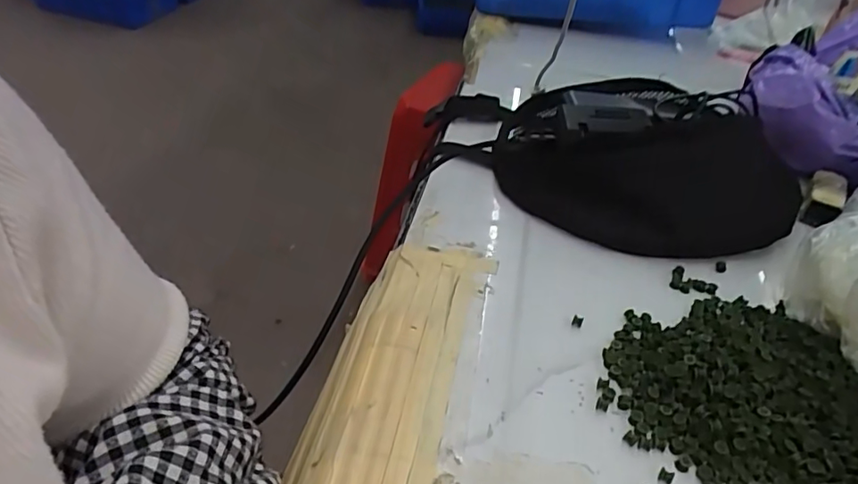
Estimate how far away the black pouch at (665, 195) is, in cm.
46.1
